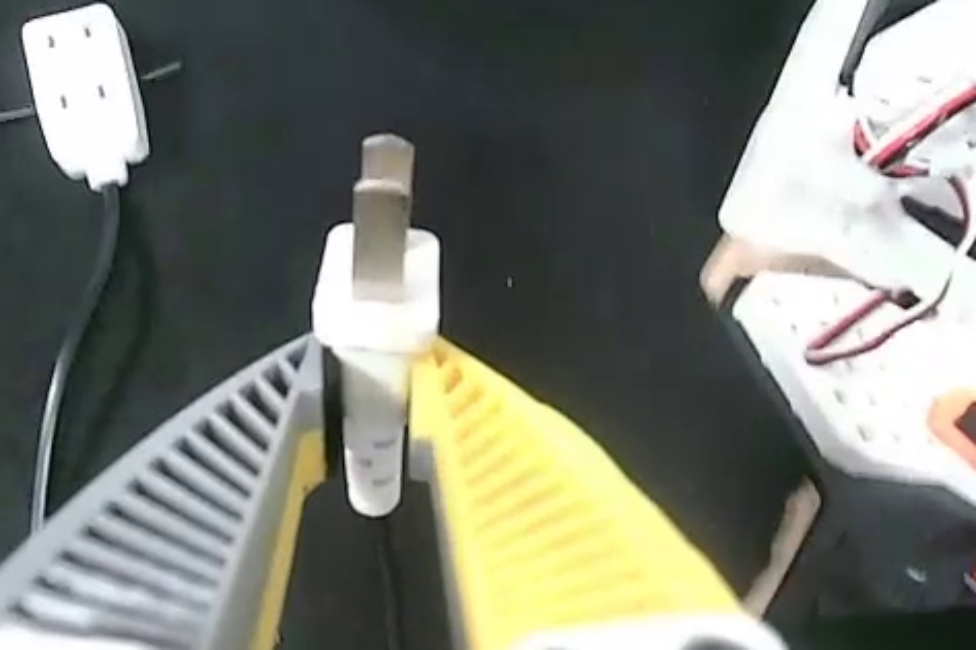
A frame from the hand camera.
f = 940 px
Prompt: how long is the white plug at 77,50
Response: 5.8 centimetres

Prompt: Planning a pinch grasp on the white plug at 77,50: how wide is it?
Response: 3.1 centimetres

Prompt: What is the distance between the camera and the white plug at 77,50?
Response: 30.2 centimetres

